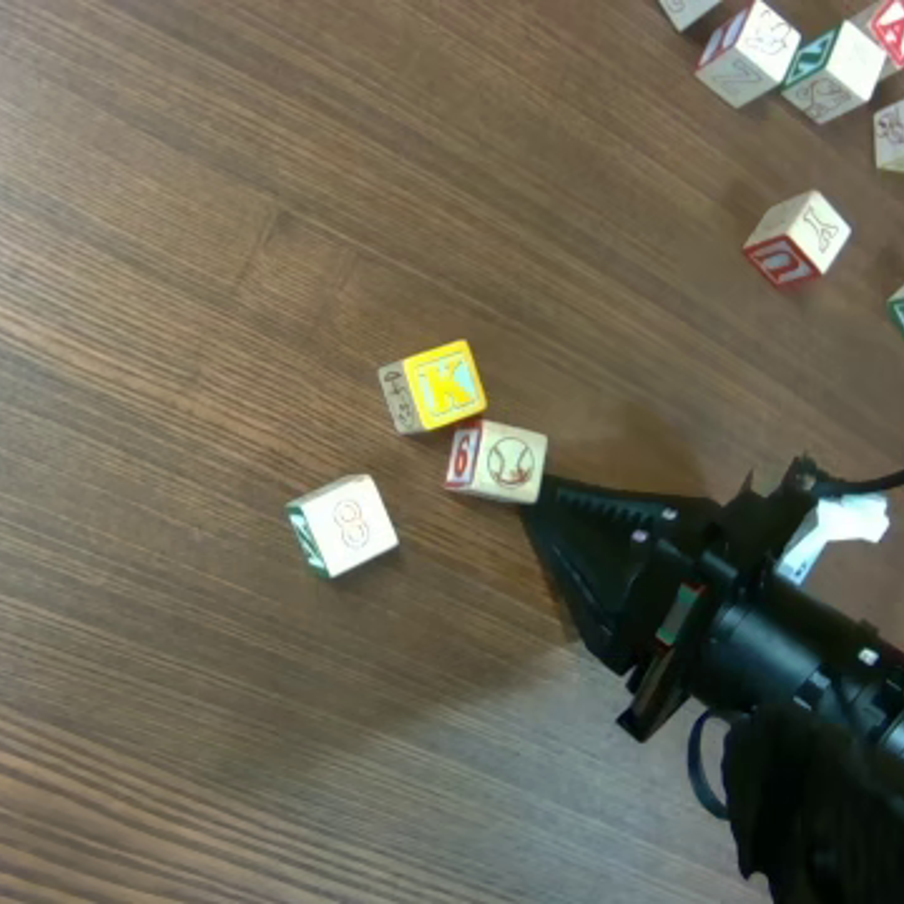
If rows were numbered upward starting from the bottom edge, which of the yellow cube at (435, 392) or the pale cube at (345, 531) would be in a lower-numbered row?
Answer:
the pale cube
To shift a zoomed-in viewing window from the baseball cube at (495, 460) over to the pale cube at (345, 531), would the window move right or left?
Answer:
left
